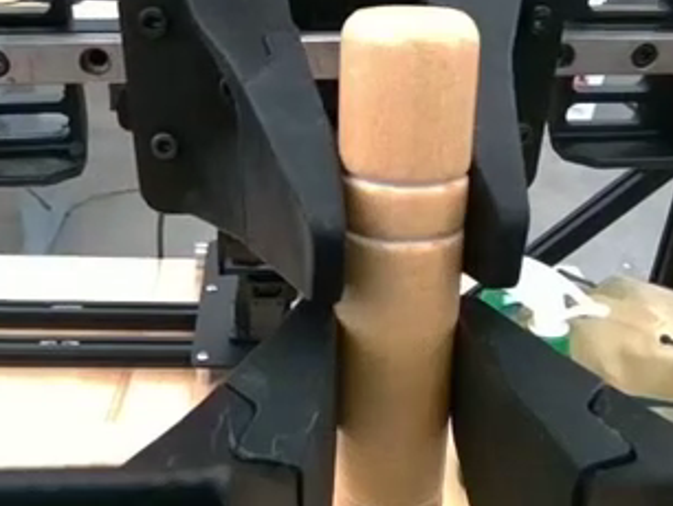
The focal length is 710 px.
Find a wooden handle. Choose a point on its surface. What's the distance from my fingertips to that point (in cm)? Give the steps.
Where the fingertips would meet: pixel (395, 335), depth ≈ 11.0 cm
Wooden handle: pixel (394, 436), depth ≈ 9.7 cm
Forward = object depth − fingertip depth = 9.7 − 11.0 = -1.3 cm
Right of the fingertips ≈ -0.1 cm
Down from the fingertips ≈ 1.2 cm
Distance = √(forward² + right² + down²) = √((-1.3)² + (-0.1)² + 1.2²) = 1.8 cm
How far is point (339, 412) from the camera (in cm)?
10.0
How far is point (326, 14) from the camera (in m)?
0.15
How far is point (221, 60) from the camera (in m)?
0.11
